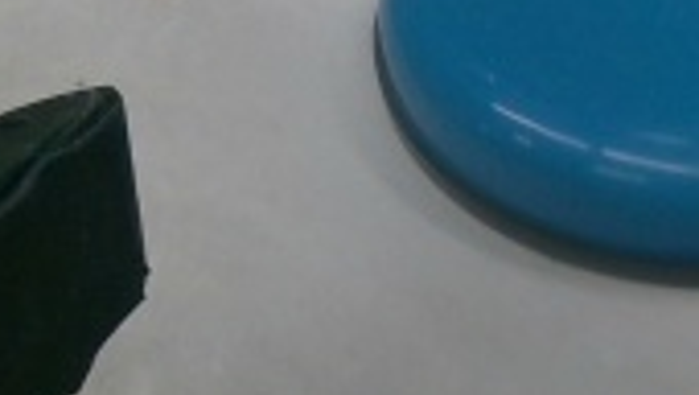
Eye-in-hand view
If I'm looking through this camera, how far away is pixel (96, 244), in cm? 8.5
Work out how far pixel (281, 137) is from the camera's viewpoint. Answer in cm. 20.0
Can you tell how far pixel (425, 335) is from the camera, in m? 0.162
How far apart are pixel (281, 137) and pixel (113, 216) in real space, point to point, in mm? 114
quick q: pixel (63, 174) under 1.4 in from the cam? No
